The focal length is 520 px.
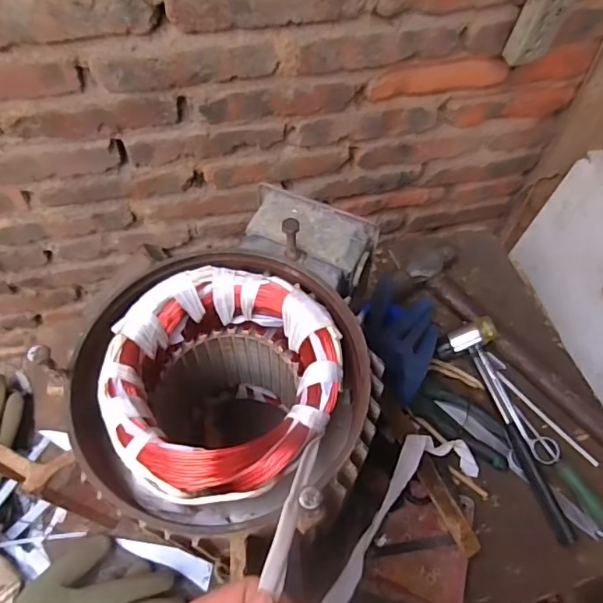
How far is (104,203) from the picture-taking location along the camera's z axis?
0.81 metres

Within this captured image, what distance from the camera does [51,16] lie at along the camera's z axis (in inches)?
21.70

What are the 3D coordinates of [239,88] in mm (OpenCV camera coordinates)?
(-82, -283, 685)

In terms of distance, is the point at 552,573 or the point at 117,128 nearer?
the point at 552,573

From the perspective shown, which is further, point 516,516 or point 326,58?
point 326,58

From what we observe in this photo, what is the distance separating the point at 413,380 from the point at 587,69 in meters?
0.58

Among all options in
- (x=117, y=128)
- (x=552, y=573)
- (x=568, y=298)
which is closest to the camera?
(x=552, y=573)

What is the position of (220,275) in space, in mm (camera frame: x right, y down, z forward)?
(-65, -21, 417)

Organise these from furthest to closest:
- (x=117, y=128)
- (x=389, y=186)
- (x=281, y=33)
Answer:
(x=389, y=186)
(x=117, y=128)
(x=281, y=33)

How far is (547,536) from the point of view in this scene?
57.1cm

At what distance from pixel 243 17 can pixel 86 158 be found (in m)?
0.30

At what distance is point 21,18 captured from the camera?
54.6 centimetres

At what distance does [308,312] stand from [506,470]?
0.36 metres

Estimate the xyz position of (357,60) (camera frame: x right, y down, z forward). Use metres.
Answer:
(0.075, -0.326, 0.696)

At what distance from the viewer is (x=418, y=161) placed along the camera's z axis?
89.3 centimetres

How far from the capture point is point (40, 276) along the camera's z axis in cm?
92.3

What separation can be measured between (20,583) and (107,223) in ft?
1.72

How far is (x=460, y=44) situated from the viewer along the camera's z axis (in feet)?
2.31

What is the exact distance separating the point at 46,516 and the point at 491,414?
1.729 ft

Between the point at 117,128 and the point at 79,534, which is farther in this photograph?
the point at 117,128

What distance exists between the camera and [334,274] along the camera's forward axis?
43.7 centimetres

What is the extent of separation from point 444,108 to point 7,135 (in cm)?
63.0

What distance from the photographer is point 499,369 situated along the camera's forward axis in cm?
66.3
